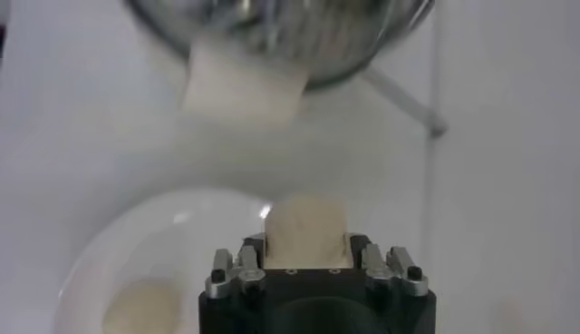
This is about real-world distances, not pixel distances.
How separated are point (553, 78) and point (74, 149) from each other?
86.1 cm

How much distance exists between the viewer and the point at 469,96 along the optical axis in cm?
55.1

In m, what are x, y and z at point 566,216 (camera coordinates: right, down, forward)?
(0.568, 0.095, 0.620)

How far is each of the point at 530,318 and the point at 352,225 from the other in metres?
0.42

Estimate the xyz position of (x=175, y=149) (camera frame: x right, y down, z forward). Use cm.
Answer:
(-15.6, -2.8, 39.7)

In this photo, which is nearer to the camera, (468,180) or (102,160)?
(102,160)

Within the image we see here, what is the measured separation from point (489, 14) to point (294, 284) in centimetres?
67.3

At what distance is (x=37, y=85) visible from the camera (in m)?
0.35

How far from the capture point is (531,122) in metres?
0.59

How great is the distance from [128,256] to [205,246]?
91mm

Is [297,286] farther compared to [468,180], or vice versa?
[468,180]

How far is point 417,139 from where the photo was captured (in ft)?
1.71

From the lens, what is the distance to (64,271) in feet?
1.14

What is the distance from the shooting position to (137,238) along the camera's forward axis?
1.199ft

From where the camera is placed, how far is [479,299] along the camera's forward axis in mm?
537

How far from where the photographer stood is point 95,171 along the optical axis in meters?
0.37

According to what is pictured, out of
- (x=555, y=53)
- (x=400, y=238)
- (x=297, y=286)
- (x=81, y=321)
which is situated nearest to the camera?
(x=297, y=286)

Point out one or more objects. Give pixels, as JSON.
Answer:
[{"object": "steamer", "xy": [299, 37]}, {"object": "held baozi", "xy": [307, 232]}]
